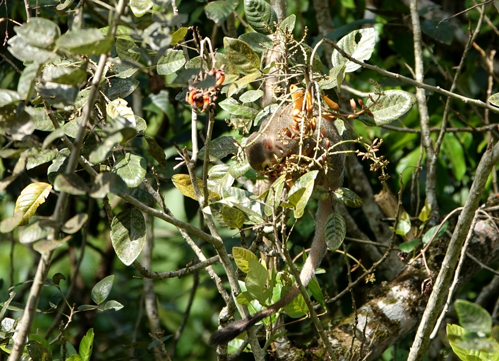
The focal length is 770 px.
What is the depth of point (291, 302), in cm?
142.6
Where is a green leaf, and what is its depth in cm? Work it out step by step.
Pixel: (388, 107)
Opposite edges: (362, 122), (413, 95)
Span in the image = √((413 - 362)² + (122 - 95)²) = 58 px
Actual span ≈ 9.9 cm
Depth = focal length · actual span / span in the image = 770 · 9.9 / 58 = 131.4 cm
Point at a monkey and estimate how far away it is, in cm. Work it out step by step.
Pixel: (278, 157)
Opposite edges: (266, 316), (309, 106)
Span in the image = √((309 - 266)² + (316 - 106)²) = 214 px
Actual span ≈ 43.3 cm
Depth = focal length · actual span / span in the image = 770 · 43.3 / 214 = 155.8 cm
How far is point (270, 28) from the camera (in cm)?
137.6
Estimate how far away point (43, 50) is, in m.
1.007
